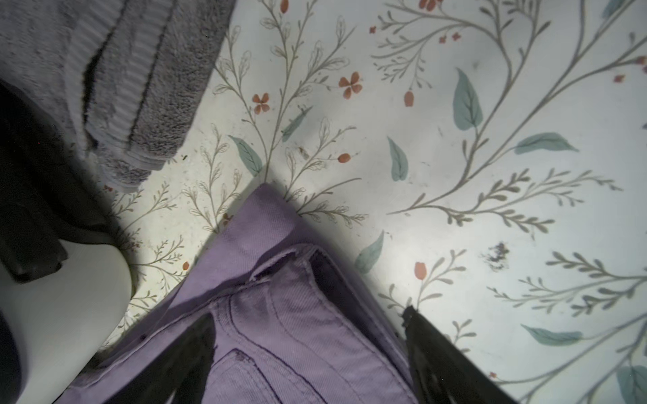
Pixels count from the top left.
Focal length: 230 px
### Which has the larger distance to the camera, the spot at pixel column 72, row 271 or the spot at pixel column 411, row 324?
spot at pixel column 72, row 271

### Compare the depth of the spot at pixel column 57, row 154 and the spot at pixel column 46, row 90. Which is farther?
spot at pixel column 57, row 154

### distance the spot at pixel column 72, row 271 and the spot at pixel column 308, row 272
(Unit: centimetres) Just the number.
17.1

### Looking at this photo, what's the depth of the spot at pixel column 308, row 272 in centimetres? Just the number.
12.6

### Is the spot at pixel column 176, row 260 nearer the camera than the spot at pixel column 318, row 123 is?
nope

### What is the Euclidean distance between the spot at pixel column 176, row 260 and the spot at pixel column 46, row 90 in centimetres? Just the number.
14.5

